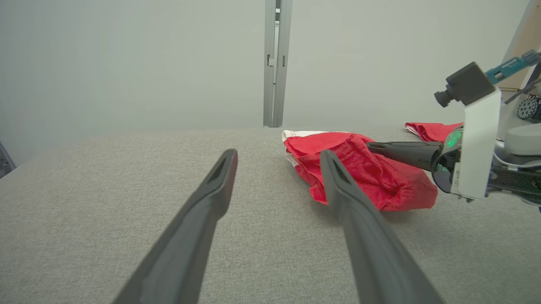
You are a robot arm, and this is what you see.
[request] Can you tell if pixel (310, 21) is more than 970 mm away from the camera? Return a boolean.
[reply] false
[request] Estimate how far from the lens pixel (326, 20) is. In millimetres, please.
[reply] 662 mm
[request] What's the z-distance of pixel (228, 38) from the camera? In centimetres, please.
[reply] 65.4 cm
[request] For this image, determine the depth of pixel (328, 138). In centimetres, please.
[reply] 32.0 cm
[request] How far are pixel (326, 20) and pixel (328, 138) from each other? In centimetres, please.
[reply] 52.9 cm
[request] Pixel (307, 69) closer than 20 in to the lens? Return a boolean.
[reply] false
